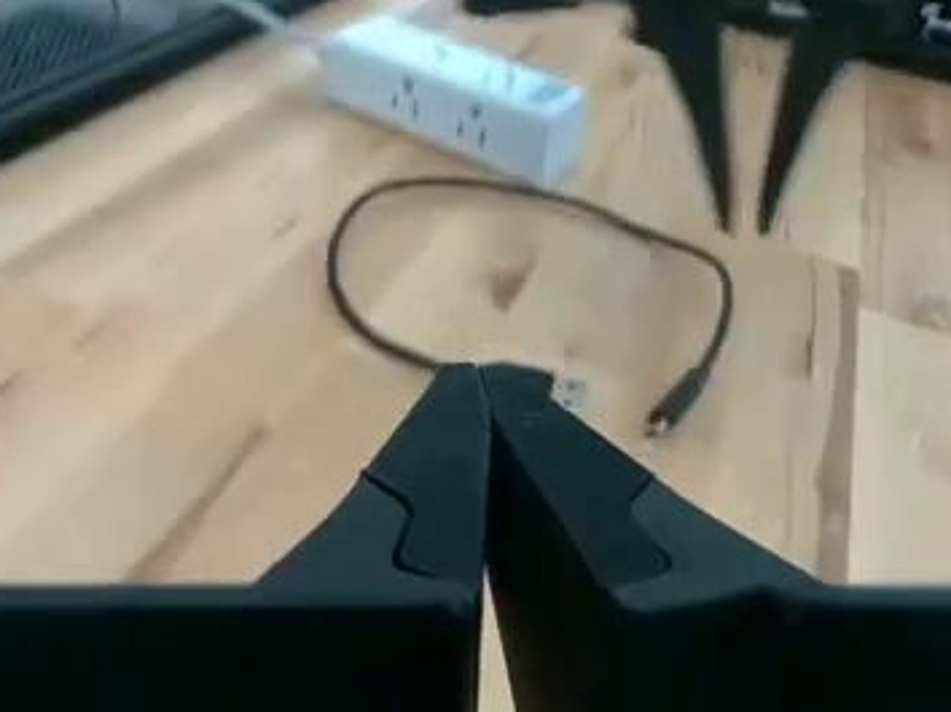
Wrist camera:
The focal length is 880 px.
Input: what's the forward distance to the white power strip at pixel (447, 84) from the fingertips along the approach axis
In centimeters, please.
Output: Approx. 34.5 cm.
